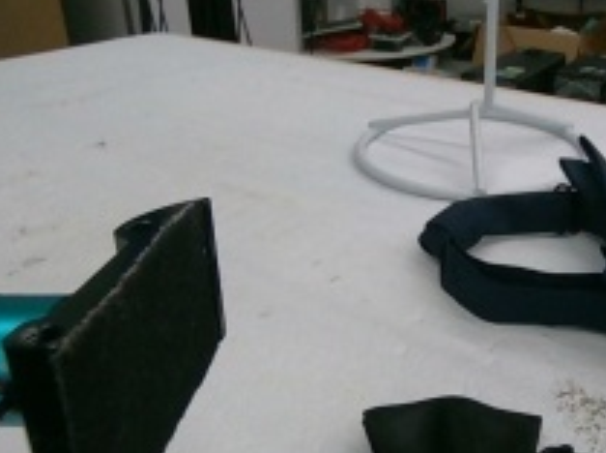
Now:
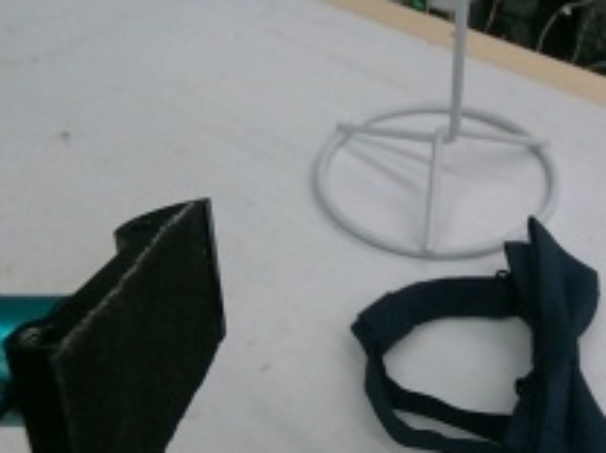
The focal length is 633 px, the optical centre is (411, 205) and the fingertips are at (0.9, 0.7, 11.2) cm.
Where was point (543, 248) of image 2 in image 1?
[602, 161]
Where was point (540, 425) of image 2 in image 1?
out of view
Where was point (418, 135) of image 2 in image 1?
[455, 113]
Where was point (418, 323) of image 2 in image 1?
[485, 234]
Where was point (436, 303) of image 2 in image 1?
[500, 217]
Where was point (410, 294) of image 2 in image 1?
[475, 205]
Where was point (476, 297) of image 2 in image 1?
[539, 212]
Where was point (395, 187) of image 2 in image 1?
[436, 162]
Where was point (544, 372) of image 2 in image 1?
out of view
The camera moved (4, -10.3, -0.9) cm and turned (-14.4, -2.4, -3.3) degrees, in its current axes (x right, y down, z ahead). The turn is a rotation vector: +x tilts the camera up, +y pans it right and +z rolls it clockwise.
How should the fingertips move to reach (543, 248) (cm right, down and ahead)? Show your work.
In image 1: (602, 161)
Lens distortion: small
With the camera's turn undone = (602, 161) rotated by (14.4, 2.4, 3.3) degrees = (649, 6)
Parallax in y = 6 − 248 = -242 px
Pixels from centre = 6 − 205 = -199 px
Depth = (focal length × move down − pixels from centre × move ahead) / parallax = (633 × (-10.3) − (-199) × (-0.9)) / (-242) = (-6519.9 − 179.1) / (-242) = -6699 / (-242) = 27.7 cm
Right of the camera = (x − centre x) × depth / focal length = (543 − 411) × 27.7 / 633 = 5.8 cm
Down from the camera = (y − centre y) × depth / focal length = (248 − 205) × 27.7 / 633 = 1.9 cm
From the fingertips = (right, down, depth) − fingertips = (5.8, 1.9, 27.7) − (0.9, 0.7, 11.2) = (4.9, 1.2, 16.5) cm
Between the fingers? no
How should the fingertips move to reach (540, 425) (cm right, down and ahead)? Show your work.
In image 1: out of view, so can't triangulate
Depth ≈ 21.2 cm
Right of the camera = (x − centre x) × depth / focal length = (540 − 411) × 21.2 / 633 = 4.3 cm
Down from the camera = (y − centre y) × depth / focal length = (425 − 205) × 21.2 / 633 = 7.4 cm
From the fingertips = (right, down, depth) − fingertips = (4.3, 7.4, 21.2) − (0.9, 0.7, 11.2) = (3.4, 6.7, 10.0) cm
Between the fingers? no
